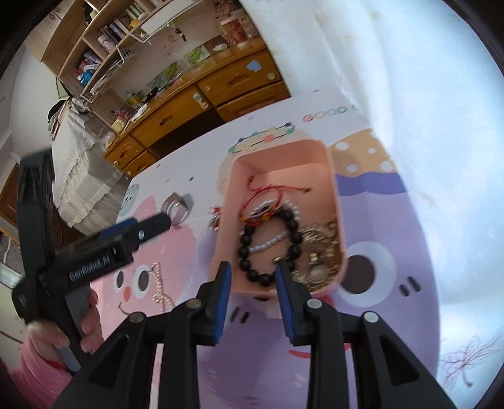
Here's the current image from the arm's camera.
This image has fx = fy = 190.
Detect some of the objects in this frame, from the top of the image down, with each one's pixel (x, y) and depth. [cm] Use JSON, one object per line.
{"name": "wooden desk", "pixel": [236, 81], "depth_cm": 65.3}
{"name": "wooden shelf", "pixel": [110, 101], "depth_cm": 95.7}
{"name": "pink plastic tray", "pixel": [308, 163], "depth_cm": 24.9}
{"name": "white pearl bracelet", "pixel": [287, 204], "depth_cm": 23.3}
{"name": "red string bracelet", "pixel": [255, 220], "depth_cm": 22.9}
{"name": "black bead bracelet", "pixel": [294, 252], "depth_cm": 19.0}
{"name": "pearl necklace", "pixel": [166, 303], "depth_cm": 26.0}

